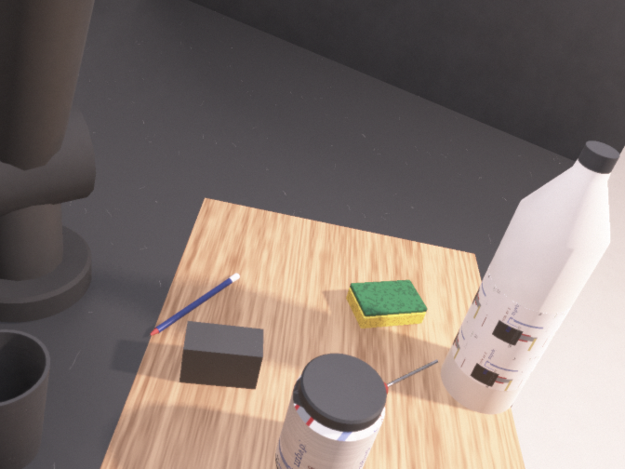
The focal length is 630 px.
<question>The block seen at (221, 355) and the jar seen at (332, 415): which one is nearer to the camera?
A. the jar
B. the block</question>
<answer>A. the jar</answer>
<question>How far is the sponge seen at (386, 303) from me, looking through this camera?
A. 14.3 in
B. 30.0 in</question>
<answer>B. 30.0 in</answer>
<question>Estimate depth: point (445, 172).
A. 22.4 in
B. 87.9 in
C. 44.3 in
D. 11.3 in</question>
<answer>C. 44.3 in</answer>
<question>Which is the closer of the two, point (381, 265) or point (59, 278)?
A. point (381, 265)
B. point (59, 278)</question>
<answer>B. point (59, 278)</answer>
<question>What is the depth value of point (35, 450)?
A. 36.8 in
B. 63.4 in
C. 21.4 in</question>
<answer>C. 21.4 in</answer>
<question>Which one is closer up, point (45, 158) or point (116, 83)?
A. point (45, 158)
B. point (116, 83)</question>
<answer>A. point (45, 158)</answer>
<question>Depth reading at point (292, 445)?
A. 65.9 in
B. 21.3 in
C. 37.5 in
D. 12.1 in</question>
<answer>B. 21.3 in</answer>
